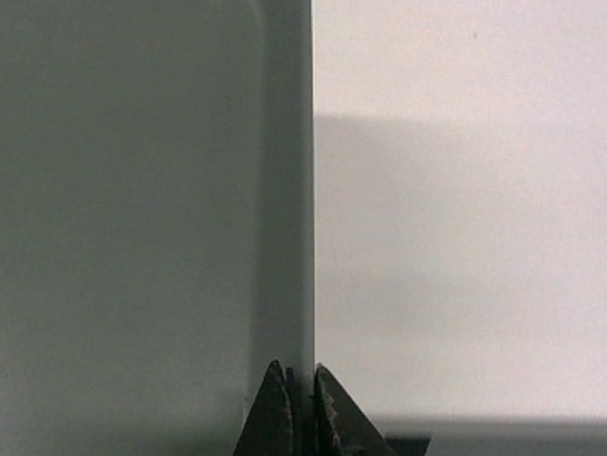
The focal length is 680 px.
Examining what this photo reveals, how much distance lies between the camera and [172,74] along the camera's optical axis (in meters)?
0.139

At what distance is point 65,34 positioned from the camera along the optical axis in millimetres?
141

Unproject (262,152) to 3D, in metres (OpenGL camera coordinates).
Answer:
(-0.009, 0.015, -0.139)

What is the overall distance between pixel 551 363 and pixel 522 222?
1.89 inches

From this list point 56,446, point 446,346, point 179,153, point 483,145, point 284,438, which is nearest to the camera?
point 284,438

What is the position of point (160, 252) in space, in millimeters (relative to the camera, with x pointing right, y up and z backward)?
(-26, -4, -120)

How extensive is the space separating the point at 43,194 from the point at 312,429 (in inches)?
2.71

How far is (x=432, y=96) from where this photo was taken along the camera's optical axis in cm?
26.1

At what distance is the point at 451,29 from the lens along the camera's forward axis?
282 millimetres

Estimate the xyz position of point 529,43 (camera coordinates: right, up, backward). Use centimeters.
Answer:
(8.9, 7.3, -28.0)

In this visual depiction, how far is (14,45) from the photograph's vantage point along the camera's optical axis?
138 millimetres

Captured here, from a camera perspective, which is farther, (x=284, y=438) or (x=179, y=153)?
(x=179, y=153)

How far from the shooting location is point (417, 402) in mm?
207

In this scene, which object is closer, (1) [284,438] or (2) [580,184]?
(1) [284,438]

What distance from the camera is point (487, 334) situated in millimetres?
218

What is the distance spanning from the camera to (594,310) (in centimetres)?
22.6

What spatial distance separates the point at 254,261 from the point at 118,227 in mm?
26

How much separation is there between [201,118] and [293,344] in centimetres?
5.3

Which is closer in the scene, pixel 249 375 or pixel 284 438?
pixel 284 438

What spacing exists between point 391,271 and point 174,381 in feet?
0.408

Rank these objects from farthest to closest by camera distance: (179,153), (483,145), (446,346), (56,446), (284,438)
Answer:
1. (483,145)
2. (446,346)
3. (179,153)
4. (56,446)
5. (284,438)

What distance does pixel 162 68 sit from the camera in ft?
0.456
